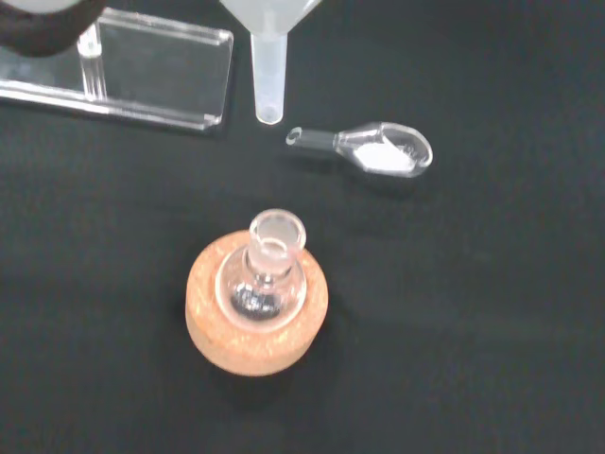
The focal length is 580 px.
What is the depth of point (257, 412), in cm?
30.9
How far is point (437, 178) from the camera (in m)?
0.428
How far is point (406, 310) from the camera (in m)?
0.362
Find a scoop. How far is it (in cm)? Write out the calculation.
Pixel: (385, 148)
Edges: (288, 135), (432, 155)
Size in pixels = √((432 − 288)² + (155 − 135)²) = 145 px
Real size ≈ 10.6 cm
Depth = focal length × real size ÷ size in pixels = 580 × 10.6 ÷ 145 = 42.4 cm
